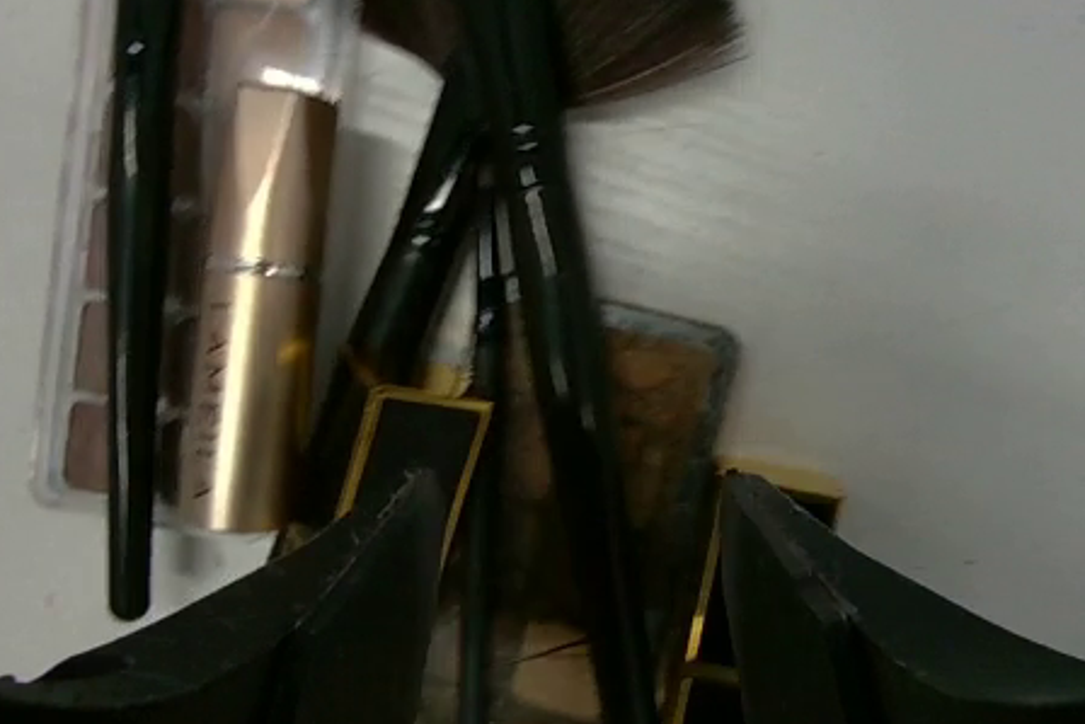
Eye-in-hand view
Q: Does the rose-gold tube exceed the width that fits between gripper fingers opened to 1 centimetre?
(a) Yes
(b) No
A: a
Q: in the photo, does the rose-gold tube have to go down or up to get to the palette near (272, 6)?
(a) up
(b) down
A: a
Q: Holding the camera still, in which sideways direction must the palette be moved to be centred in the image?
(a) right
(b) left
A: a
